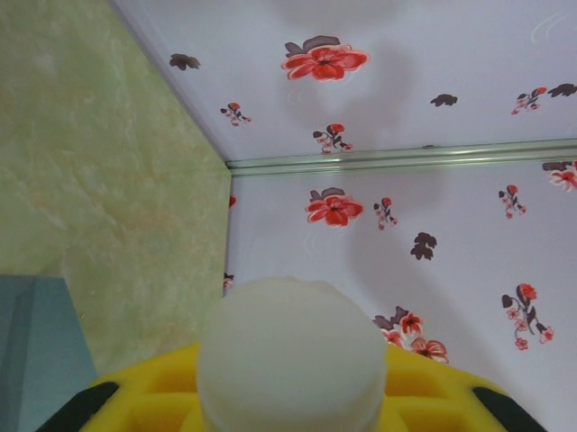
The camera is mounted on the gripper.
Find the distance between the surface at (451, 184) and the camera.
1) 267.9 cm
2) 37.6 cm
3) 72.4 cm
4) 139.3 cm
-> 3
Which is the far one, the surface at (354, 326) or the surface at (251, 242)?
1) the surface at (354, 326)
2) the surface at (251, 242)
-> 2
What's the camera depth reading for the surface at (397, 355)?
1) 7.7 cm
2) 36.1 cm
3) 3.6 cm
4) 16.7 cm
-> 1
Report the point-to-point distance between the surface at (251, 242) and the surface at (383, 232).
1) 56.0 cm
2) 27.6 cm
3) 13.6 cm
4) 6.7 cm
-> 2
